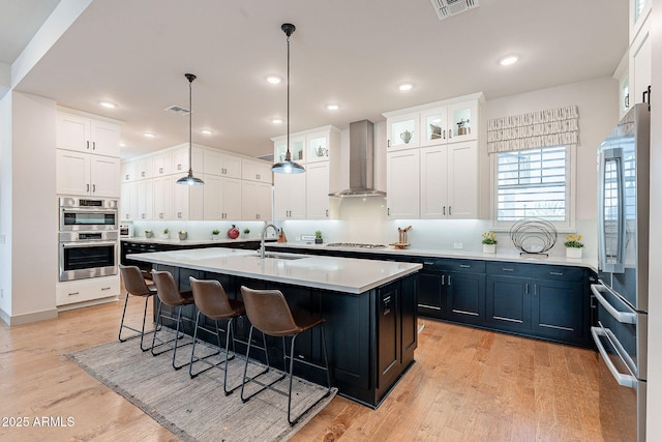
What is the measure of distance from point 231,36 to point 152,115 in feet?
9.11

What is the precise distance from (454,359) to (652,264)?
2044mm

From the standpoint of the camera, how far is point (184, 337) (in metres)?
3.50

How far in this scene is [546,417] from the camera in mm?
2104

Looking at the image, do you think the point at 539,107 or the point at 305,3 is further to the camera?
the point at 539,107

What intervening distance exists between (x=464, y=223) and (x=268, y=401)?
3.43 meters

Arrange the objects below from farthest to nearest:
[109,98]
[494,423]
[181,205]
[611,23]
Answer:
[181,205], [109,98], [611,23], [494,423]

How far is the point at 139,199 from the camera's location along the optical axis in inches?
300

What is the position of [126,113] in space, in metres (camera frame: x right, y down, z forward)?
(-3.09, -1.63, 4.69)

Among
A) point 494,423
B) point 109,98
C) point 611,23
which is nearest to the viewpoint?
point 494,423

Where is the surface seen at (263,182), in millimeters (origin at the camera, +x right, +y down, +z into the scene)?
(-1768, -999, 8086)

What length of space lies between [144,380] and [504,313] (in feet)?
12.2

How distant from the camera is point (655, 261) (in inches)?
50.2

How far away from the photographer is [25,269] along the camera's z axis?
400 cm

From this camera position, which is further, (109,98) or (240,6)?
(109,98)

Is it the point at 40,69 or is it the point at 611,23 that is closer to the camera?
the point at 611,23

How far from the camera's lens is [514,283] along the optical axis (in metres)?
3.54

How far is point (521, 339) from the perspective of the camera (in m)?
3.49

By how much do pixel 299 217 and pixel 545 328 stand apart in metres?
3.93

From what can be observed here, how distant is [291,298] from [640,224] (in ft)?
7.37

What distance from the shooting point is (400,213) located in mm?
4574

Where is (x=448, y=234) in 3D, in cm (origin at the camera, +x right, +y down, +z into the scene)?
(172, 20, 453)

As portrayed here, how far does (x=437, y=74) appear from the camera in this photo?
341 centimetres
